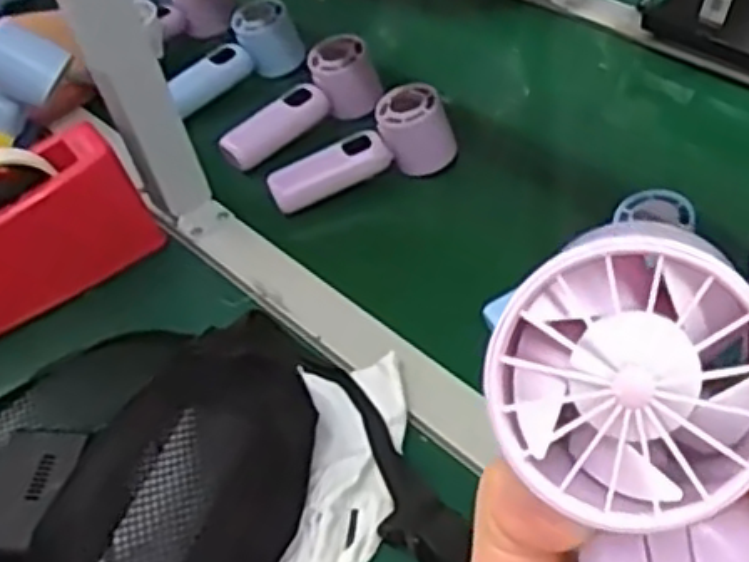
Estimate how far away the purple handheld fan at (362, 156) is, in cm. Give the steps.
Edge pixels: (266, 180), (453, 129)
Real span: about 16.0 cm
Span in the image = sqrt((453 - 266)^2 + (180 - 129)^2) = 194 px
Focal length: about 930 px
Distance = focal length * real span / span in the image = 930 * 16.0 / 194 = 76.7 cm
